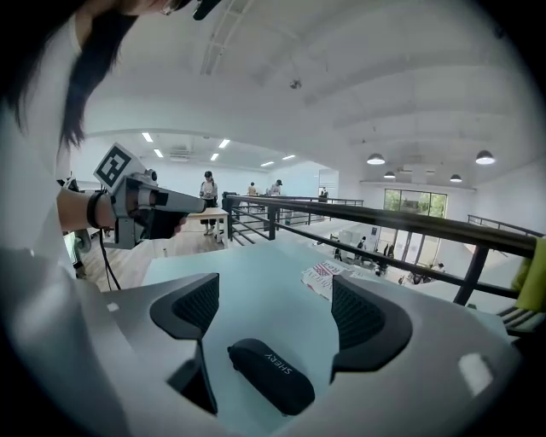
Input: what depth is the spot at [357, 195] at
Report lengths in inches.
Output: 221
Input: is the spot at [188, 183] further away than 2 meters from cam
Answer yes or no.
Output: yes
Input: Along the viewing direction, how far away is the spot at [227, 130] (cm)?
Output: 217
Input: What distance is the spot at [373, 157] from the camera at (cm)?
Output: 270
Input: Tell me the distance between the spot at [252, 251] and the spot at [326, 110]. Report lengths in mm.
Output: 3962
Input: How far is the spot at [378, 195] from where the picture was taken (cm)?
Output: 493
